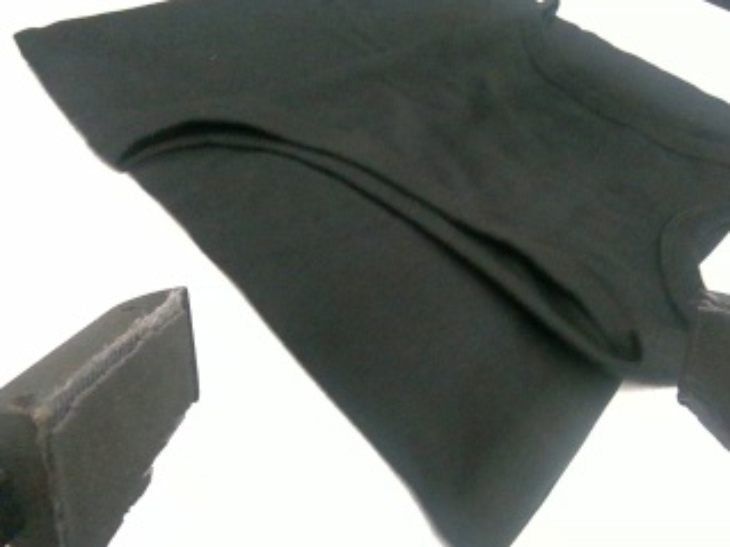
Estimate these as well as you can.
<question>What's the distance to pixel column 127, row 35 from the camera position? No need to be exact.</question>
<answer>Maybe 0.28 meters.</answer>
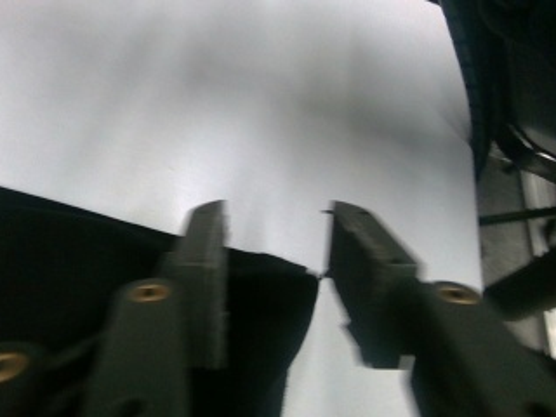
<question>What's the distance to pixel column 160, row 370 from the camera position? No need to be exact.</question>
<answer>Maybe 0.05 meters.</answer>
